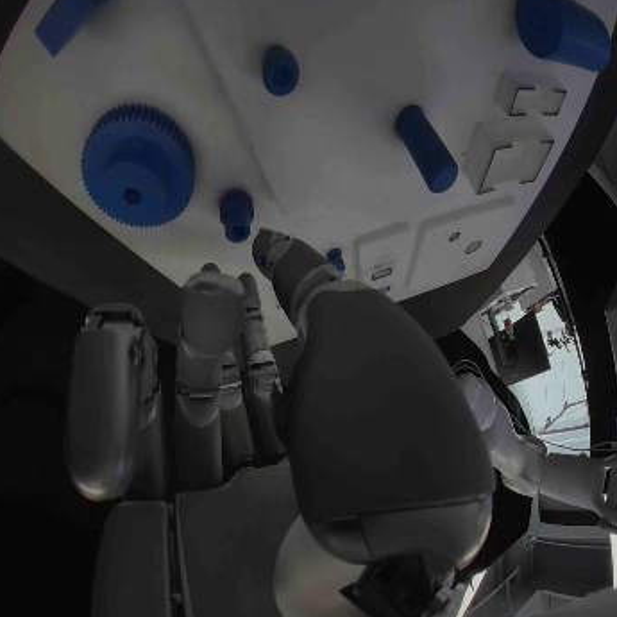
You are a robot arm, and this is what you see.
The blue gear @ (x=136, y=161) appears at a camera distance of 8 cm.
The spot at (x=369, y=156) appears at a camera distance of 12 cm.
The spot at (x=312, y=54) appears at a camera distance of 8 cm.
